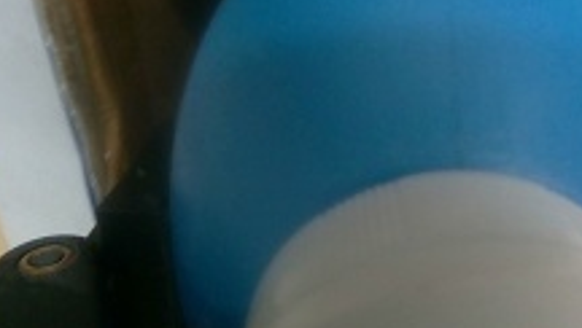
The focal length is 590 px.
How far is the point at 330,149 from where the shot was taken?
0.075 metres

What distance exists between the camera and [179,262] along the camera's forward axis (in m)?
0.090

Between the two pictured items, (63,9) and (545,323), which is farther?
(63,9)

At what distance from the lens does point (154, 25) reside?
115mm

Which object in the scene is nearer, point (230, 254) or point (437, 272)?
point (437, 272)

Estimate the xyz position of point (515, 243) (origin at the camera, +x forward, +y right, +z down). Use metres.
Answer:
(0.059, 0.023, 0.008)

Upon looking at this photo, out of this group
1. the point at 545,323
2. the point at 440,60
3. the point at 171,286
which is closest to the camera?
the point at 545,323

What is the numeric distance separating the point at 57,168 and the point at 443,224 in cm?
25.9

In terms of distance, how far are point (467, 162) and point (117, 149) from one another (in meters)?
0.054

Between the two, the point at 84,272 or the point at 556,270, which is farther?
the point at 84,272

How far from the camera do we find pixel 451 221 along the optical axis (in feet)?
0.205

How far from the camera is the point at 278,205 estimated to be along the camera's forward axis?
78 mm

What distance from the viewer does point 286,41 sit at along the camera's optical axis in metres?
0.078

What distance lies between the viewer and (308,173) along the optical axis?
3.00 inches

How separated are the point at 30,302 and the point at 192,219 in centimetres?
2.3

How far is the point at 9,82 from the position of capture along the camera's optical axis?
273 mm

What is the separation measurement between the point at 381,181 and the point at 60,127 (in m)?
0.240

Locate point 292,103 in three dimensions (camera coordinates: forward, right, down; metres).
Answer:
(0.077, 0.000, -0.008)

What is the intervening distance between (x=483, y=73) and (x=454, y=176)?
14 mm

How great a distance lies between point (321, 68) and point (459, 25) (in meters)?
0.019

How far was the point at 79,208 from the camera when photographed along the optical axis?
29.2 centimetres

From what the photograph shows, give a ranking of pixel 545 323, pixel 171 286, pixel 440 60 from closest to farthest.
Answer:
pixel 545 323 < pixel 440 60 < pixel 171 286

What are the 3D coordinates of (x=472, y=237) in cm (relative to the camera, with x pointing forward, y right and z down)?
(6.0, 1.9, 0.8)
